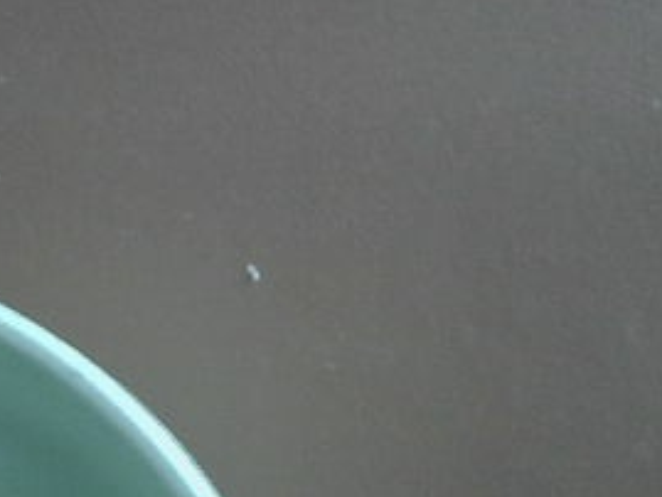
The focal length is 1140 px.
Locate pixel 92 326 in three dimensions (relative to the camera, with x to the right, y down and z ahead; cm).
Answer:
(-3.8, 1.2, 18.0)

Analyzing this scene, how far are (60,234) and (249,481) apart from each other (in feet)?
0.161

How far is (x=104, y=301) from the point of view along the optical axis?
0.591 ft

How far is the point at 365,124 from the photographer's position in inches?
7.10

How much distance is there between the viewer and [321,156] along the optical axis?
0.591 ft

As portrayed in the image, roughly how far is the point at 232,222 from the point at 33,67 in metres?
0.041

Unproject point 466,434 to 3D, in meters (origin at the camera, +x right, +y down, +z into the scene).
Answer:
(0.021, 0.029, 0.182)

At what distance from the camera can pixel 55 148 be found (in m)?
0.179

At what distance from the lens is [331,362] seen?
181mm

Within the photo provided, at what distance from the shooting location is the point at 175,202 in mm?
180

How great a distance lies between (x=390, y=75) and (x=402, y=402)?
0.051m

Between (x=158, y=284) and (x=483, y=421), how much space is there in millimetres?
55

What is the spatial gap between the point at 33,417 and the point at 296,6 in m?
0.076

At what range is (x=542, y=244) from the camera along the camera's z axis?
0.596ft

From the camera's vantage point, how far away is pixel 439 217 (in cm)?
18.1

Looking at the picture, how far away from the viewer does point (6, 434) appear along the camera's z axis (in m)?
0.174

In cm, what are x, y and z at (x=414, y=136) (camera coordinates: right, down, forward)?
(1.3, -1.8, 18.1)

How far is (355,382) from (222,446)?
0.023 meters
